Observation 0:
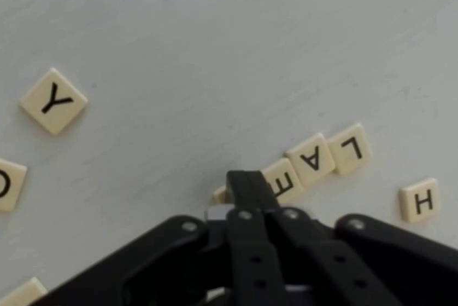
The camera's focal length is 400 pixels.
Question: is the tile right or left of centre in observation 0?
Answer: Left

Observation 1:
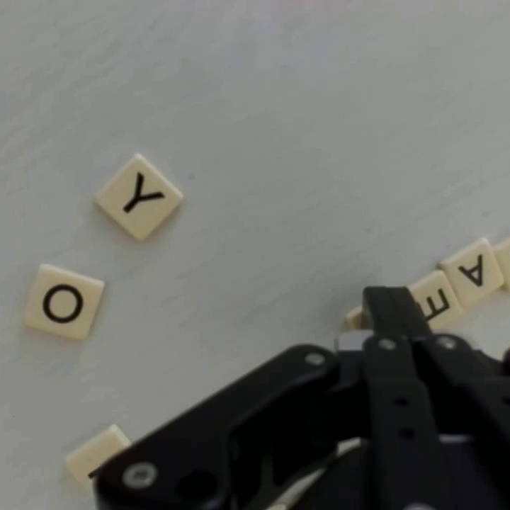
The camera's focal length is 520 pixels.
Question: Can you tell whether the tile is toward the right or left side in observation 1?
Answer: Left

